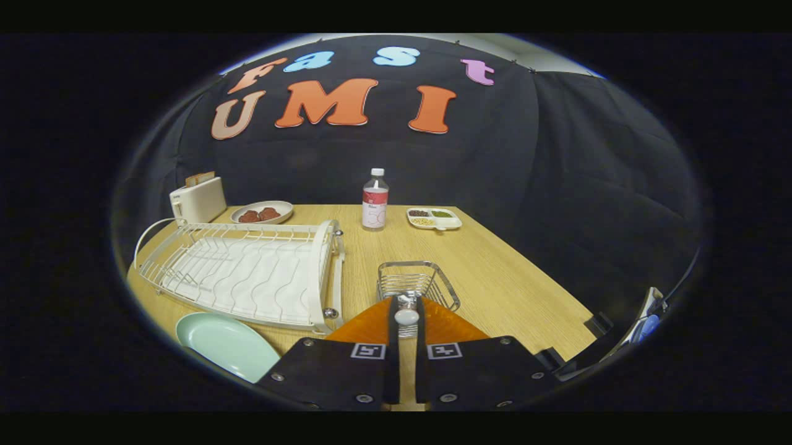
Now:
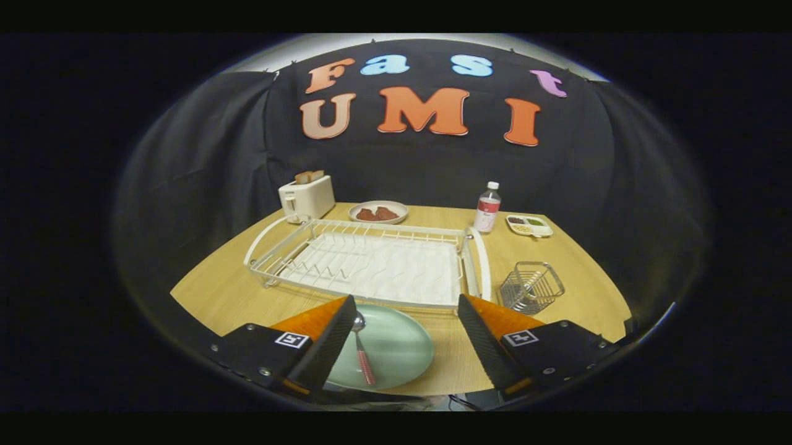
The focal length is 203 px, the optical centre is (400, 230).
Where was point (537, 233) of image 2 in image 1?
[441, 225]
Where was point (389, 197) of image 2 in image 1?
[281, 197]
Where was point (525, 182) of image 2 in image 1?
[432, 171]
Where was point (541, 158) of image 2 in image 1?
[449, 145]
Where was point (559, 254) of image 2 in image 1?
[470, 249]
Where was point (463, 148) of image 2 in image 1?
[363, 138]
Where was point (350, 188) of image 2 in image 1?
[249, 190]
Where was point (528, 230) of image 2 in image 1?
[430, 223]
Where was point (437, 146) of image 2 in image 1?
[335, 139]
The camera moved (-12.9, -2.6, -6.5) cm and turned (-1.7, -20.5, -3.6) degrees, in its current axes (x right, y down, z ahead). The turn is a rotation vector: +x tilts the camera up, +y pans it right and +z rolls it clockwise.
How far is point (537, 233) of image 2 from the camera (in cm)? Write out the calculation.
In image 1: (441, 225)
Lens distortion: too large to triangulate
Depth by eye ~ 55.4 cm
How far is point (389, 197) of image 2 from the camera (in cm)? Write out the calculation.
In image 1: (281, 197)
Lens distortion: too large to triangulate
Depth by eye ~ 87.4 cm
